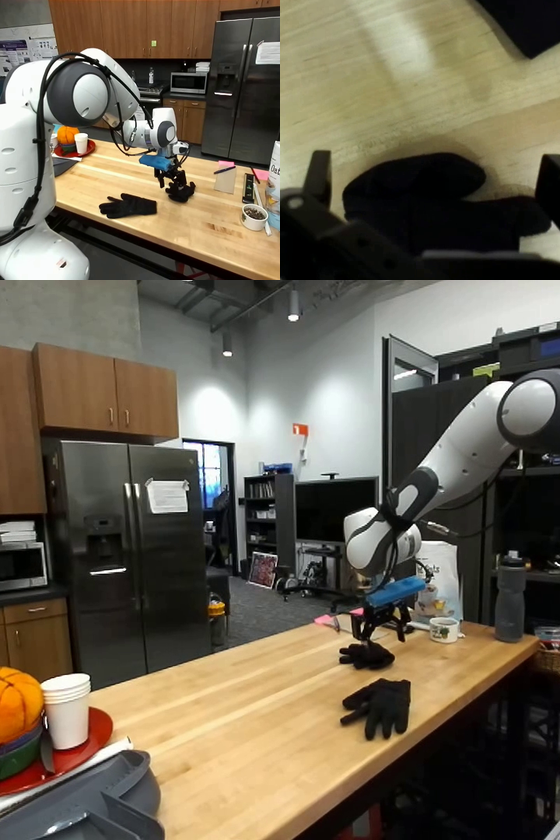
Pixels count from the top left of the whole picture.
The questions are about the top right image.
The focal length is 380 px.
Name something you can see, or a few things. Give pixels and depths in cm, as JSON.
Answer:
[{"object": "bunched black glove", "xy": [433, 217], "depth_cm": 21.9}]

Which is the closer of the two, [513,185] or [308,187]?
[308,187]

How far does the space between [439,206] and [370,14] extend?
114 millimetres

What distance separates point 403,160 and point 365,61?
60mm

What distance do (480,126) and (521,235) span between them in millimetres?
65

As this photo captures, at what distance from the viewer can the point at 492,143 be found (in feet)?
0.732

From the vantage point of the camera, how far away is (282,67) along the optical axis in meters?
0.214

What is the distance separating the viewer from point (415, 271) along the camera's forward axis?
0.267ft

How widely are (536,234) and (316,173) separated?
5.77 inches

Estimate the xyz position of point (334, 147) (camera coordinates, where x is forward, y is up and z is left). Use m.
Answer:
(0.229, -0.005, 0.052)

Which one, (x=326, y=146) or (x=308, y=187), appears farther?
(x=326, y=146)

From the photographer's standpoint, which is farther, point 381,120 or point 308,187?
point 381,120

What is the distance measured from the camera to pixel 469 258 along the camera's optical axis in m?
0.099

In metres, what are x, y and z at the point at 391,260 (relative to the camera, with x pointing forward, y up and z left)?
(0.085, -0.027, 0.006)

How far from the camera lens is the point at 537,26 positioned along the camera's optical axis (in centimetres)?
19.1

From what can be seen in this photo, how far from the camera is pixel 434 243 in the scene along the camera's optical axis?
0.222 meters

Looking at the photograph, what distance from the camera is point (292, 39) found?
208 millimetres

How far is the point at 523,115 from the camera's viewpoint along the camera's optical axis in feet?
0.712
